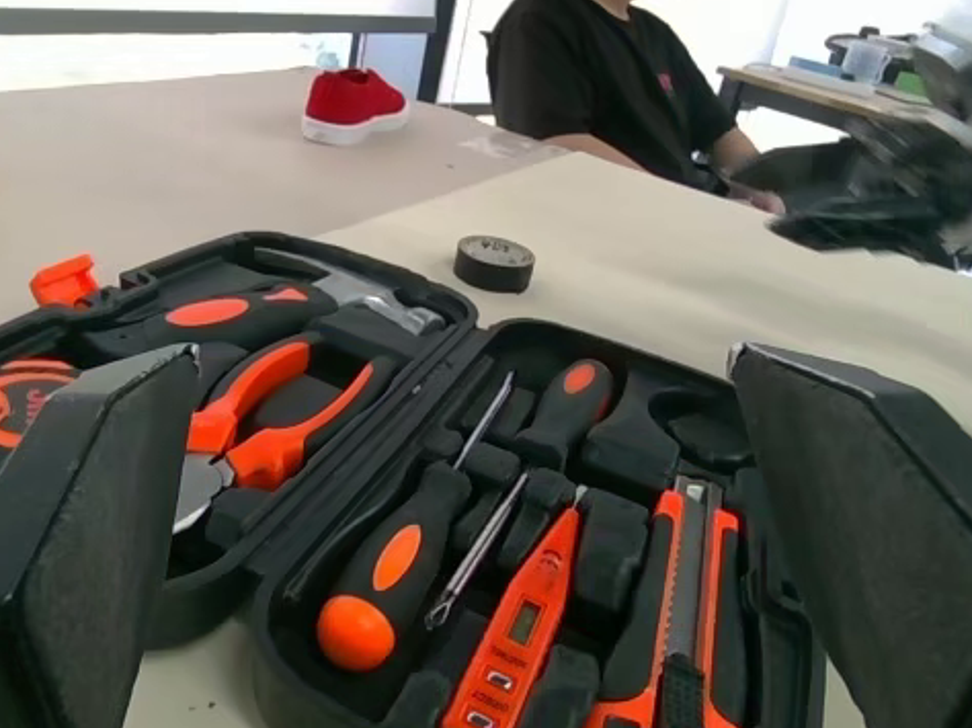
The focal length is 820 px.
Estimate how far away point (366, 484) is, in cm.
25.0
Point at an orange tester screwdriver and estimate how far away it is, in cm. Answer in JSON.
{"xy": [480, 718], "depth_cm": 19.2}
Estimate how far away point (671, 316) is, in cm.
49.3
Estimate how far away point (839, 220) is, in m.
0.387
